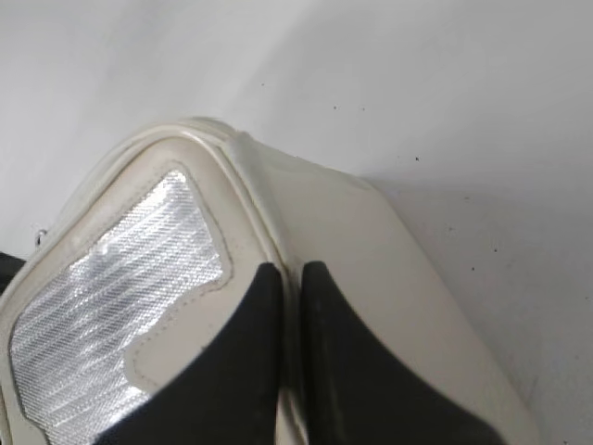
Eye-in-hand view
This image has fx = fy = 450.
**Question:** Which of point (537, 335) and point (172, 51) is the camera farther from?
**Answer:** point (172, 51)

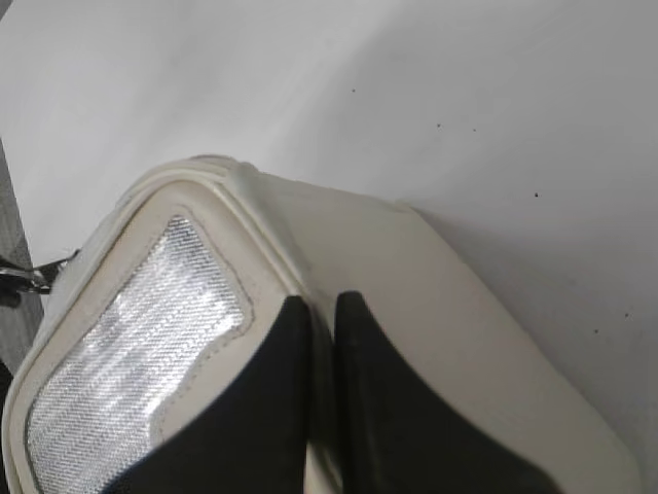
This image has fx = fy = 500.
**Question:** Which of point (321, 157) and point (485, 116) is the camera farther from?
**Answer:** point (321, 157)

